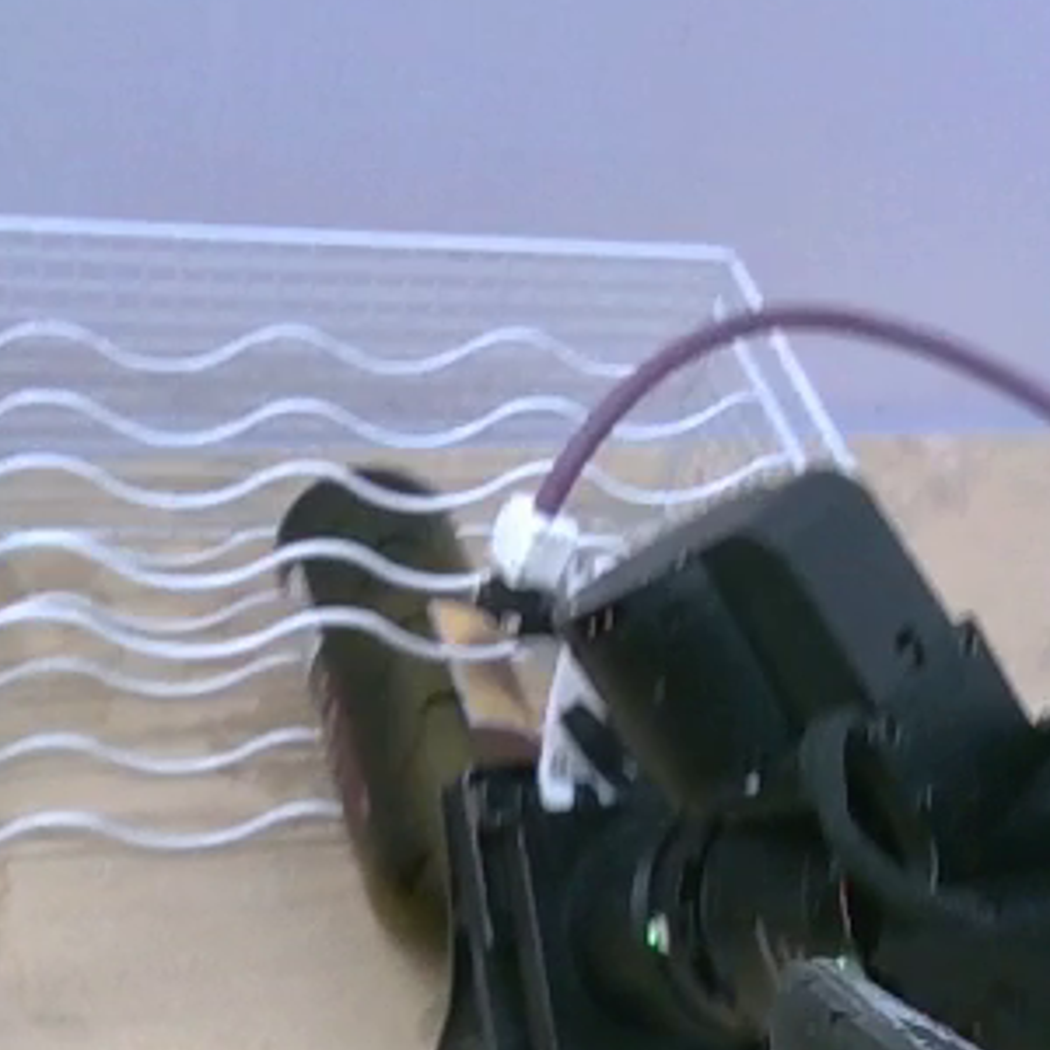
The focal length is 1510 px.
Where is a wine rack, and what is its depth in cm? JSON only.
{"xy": [54, 397], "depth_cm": 59.8}
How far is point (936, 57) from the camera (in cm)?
66.9
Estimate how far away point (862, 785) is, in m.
0.294
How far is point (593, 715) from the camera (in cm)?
39.7
